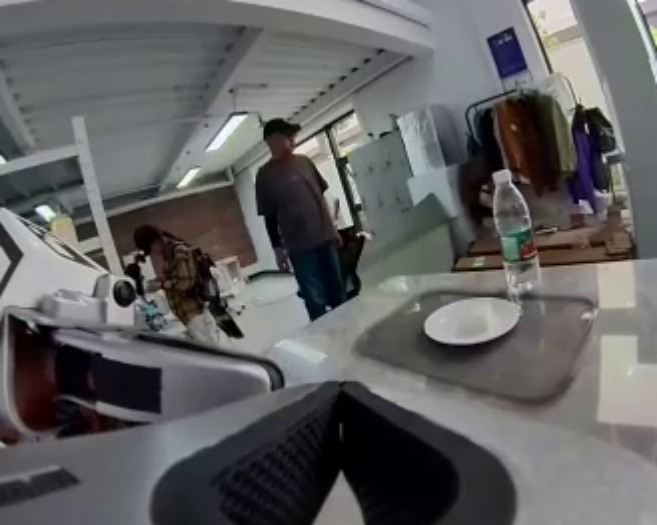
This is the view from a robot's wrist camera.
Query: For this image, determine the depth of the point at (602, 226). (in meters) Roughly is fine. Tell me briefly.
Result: From the lens, the point at (602, 226) is about 1.8 metres away.
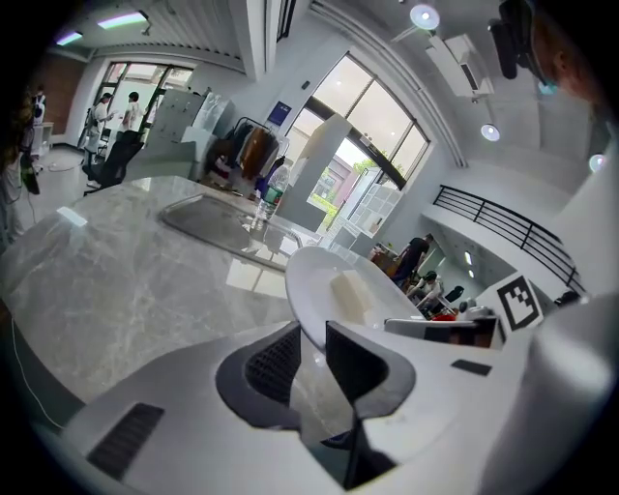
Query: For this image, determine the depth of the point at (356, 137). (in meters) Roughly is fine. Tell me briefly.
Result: From the lens, the point at (356, 137) is about 2.9 metres away.
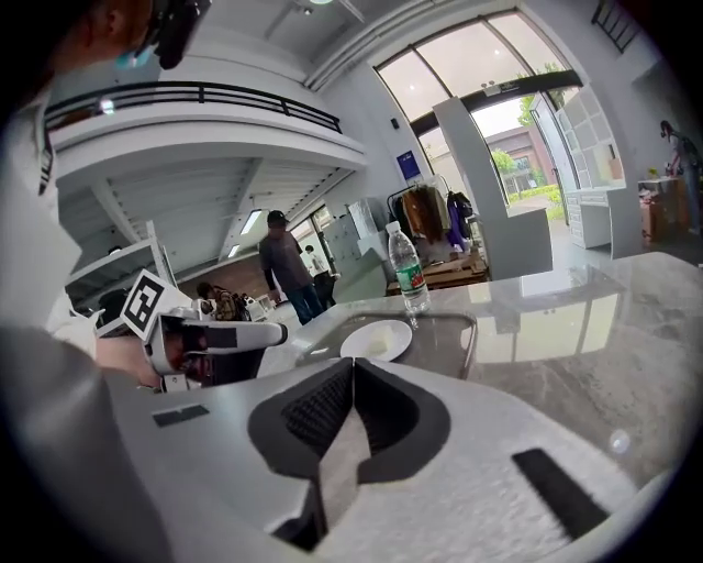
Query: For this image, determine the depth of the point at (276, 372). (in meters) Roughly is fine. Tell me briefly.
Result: From the lens, the point at (276, 372) is about 0.4 metres away.
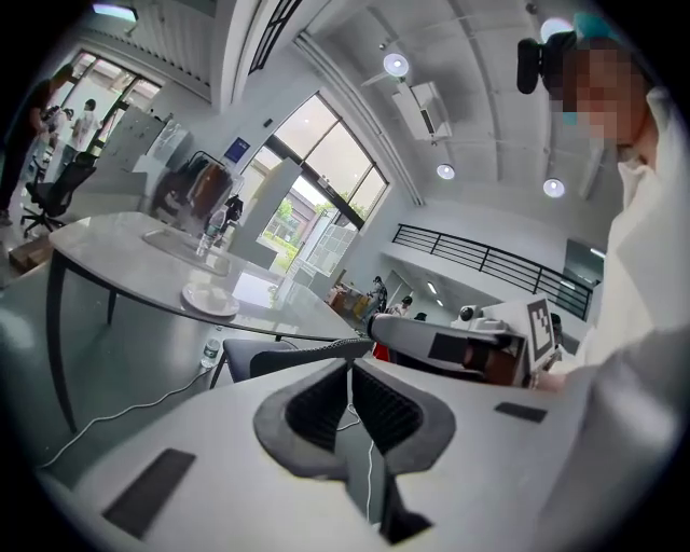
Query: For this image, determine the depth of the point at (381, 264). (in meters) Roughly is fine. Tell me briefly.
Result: From the lens, the point at (381, 264) is about 5.8 metres away.
